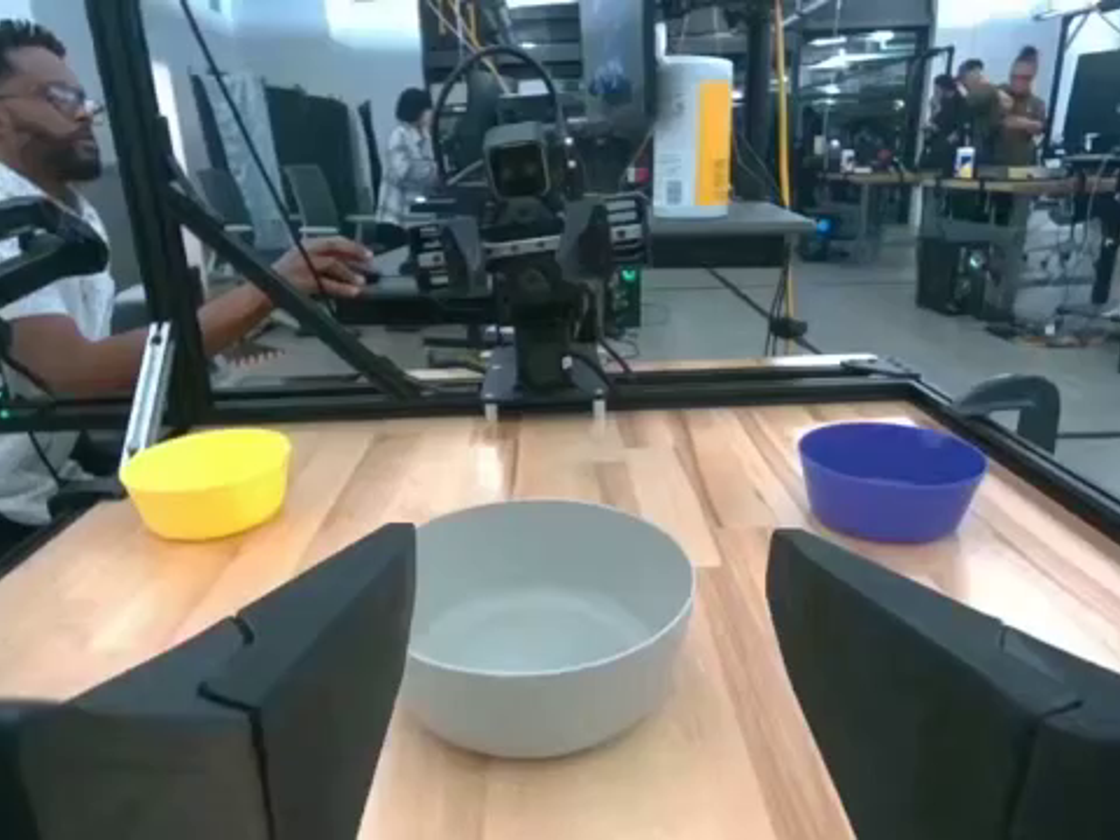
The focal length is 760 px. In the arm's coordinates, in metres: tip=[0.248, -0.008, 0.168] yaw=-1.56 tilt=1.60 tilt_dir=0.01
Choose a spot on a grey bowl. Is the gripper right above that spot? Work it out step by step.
Grey bowl: pixel (554, 579)
Where the gripper would land: below the picture
Offset right in the picture ≈ -0.006 m
Offset up in the picture ≈ 0.285 m
Picture right, in the arm's axes = (cos(yaw), sin(yaw)) = (cos(-1.56), sin(-1.56)) = (0.011, -1.000)
Picture up, in the arm's axes = (-sin(yaw), cos(yaw)) = (1.000, 0.011)
Move = offset right × picture right + offset up × picture up = -0.006 × (0.011, -1.000) + 0.285 × (1.000, 0.011) = (0.285, 0.009) m
Goal = tip + move = (0.248, -0.008) + (0.285, 0.009) = (0.533, 0.001) m
Distance to move = √(0.285² + 0.009²) = 0.285 m
Lined up (within 0.02 m)? 0.285 ≥ 0.02, so no
